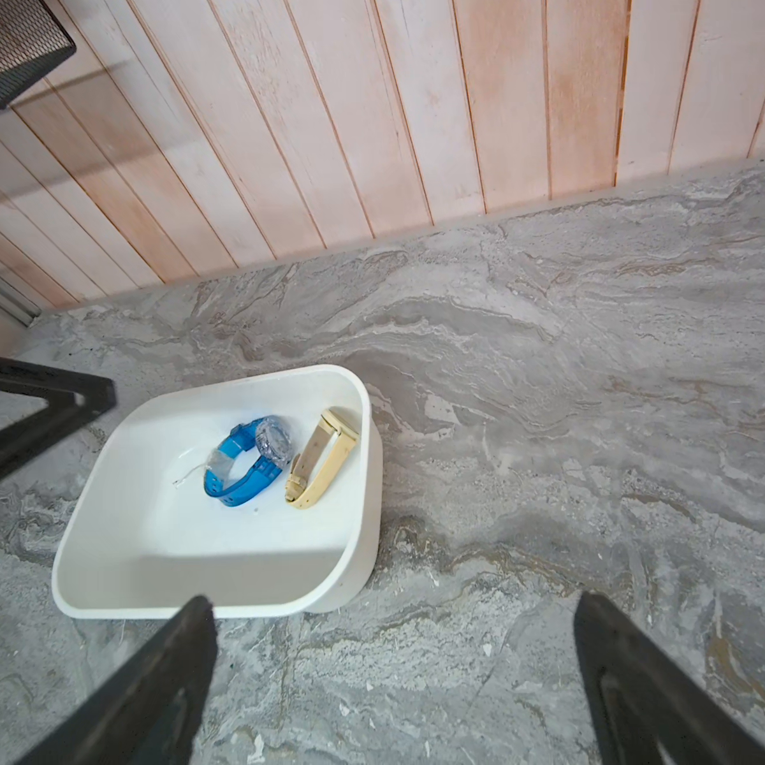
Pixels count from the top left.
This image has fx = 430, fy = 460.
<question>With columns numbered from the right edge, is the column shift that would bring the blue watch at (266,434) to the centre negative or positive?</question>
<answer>Negative</answer>
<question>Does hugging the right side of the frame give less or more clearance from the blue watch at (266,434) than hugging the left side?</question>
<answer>More</answer>
